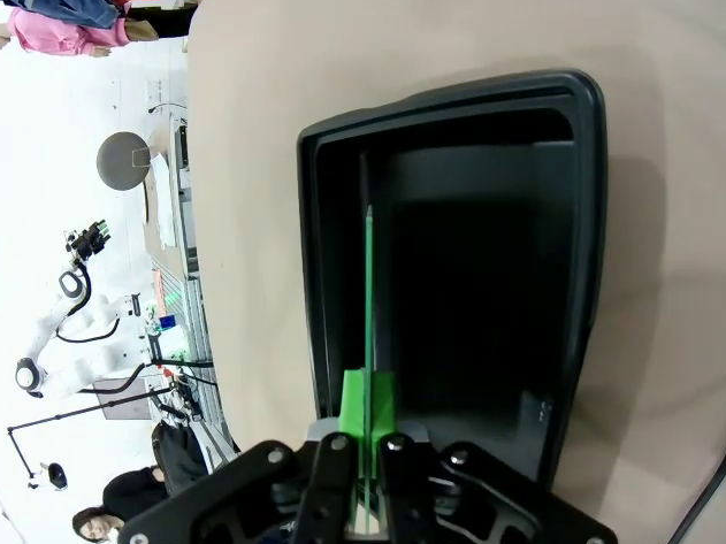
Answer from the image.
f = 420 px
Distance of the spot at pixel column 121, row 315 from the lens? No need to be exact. 2.1 m
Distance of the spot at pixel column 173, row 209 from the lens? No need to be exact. 1.3 m
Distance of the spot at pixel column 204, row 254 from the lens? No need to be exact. 0.5 m
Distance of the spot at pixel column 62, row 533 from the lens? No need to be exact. 2.0 m
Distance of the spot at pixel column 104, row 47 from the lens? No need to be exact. 1.5 m
